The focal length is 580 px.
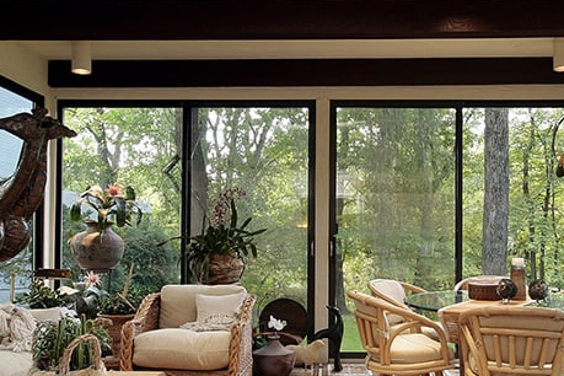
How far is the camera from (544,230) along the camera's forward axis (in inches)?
222

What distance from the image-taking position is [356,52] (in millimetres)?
5390

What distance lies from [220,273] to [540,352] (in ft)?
9.82

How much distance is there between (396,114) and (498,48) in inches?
44.8

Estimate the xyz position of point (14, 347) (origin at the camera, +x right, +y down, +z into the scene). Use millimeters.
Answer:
(-1651, 992, 3612)

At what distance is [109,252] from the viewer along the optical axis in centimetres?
495

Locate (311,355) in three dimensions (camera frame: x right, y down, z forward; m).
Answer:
(0.29, 1.60, 5.42)

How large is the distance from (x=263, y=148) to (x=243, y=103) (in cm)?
49

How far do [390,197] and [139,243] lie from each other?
2.57 m

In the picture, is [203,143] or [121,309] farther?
[203,143]

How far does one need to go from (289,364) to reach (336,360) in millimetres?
874

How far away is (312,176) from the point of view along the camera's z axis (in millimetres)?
5876

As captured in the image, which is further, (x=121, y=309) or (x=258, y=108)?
(x=258, y=108)

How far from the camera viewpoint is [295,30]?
4.27m

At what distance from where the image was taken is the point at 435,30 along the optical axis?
4203mm

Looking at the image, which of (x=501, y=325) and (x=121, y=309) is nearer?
(x=501, y=325)

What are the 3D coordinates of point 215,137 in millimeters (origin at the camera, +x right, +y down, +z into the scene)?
(-665, -502, 6020)

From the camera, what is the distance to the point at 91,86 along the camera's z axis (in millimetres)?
5922

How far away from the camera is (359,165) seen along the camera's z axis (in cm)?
589

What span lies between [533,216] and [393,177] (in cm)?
144

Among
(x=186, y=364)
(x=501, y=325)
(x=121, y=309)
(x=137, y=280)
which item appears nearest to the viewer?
(x=501, y=325)

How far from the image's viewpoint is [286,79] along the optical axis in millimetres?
5691

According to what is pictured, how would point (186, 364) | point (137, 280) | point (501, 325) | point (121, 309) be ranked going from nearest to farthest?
point (501, 325) < point (186, 364) < point (121, 309) < point (137, 280)
